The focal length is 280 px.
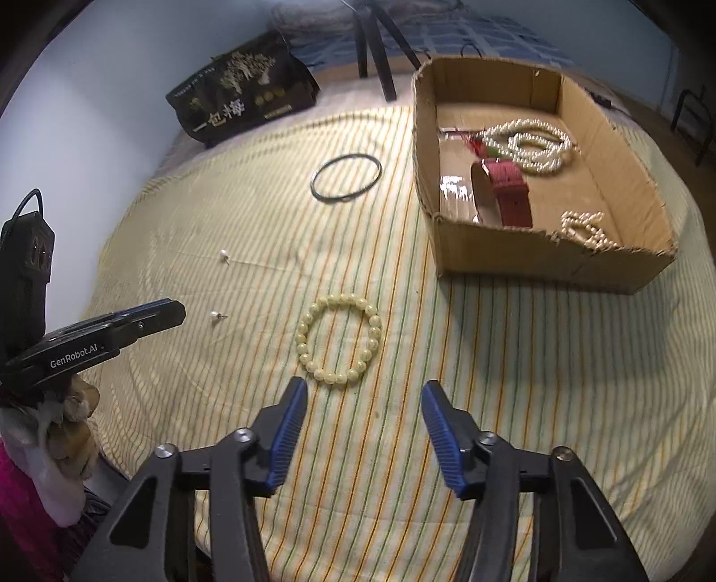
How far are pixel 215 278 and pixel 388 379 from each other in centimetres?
18.6

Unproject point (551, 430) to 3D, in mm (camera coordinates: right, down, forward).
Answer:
(110, 69, 121)

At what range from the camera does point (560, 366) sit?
132 mm

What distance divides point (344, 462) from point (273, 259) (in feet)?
0.542

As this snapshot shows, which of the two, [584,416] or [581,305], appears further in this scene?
[581,305]

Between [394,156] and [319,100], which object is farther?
[319,100]

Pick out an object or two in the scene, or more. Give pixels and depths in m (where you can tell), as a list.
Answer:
- black printed bag (245,103): 0.314 m
- red strap (509,193): 0.116 m
- cardboard box (556,267): 0.121 m
- white bead necklace (530,142)
- black bangle (346,177)
- cream bead bracelet (339,343)

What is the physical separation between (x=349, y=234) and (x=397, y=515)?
0.199 m

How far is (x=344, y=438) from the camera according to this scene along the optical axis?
0.508 ft

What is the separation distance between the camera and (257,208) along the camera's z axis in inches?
10.03

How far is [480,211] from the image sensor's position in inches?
6.50

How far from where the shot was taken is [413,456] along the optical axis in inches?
5.52

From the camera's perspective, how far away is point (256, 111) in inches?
12.90

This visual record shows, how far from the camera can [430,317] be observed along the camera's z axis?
16.7 cm

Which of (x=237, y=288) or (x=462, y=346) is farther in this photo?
(x=237, y=288)

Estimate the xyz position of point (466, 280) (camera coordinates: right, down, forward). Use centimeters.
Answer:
(6.8, -2.0, 16.9)

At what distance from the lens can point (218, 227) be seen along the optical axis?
266mm

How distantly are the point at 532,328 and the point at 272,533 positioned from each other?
22.2 cm
